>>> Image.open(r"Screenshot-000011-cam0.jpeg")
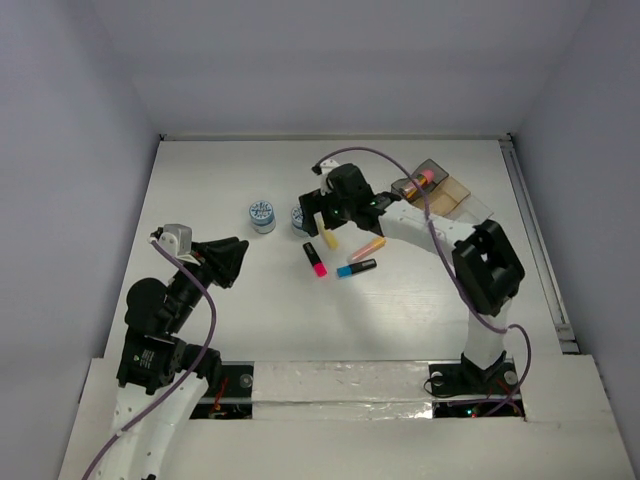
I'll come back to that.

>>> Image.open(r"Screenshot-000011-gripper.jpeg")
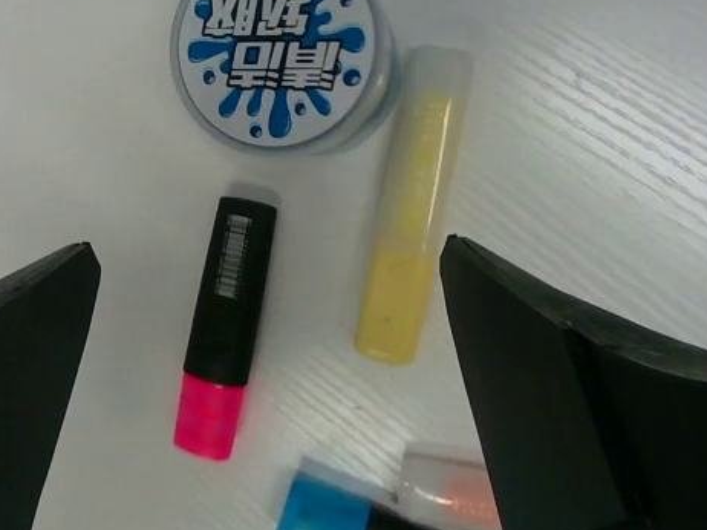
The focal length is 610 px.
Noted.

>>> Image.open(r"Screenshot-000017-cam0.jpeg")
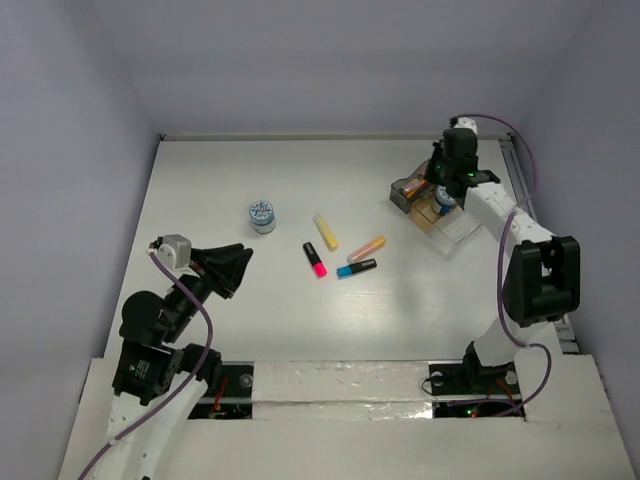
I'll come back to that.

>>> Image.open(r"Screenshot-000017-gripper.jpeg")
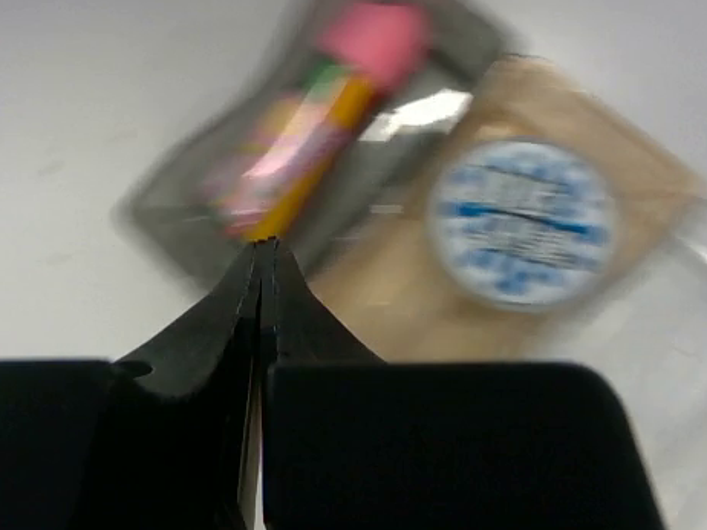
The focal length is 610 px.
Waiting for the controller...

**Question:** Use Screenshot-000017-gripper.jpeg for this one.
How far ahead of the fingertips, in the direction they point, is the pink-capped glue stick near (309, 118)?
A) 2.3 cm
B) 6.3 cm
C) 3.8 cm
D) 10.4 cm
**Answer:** D

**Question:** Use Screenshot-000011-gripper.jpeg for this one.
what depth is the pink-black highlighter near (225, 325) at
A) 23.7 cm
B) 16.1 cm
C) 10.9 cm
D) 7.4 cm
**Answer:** A

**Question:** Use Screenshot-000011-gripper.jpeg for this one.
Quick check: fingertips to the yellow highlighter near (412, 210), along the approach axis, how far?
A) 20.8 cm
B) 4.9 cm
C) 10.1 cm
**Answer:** B

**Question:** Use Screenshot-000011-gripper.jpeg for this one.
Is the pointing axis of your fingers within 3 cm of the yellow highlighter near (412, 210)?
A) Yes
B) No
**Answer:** B

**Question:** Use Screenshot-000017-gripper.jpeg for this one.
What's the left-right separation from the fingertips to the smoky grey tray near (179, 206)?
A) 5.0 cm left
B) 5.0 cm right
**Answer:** A

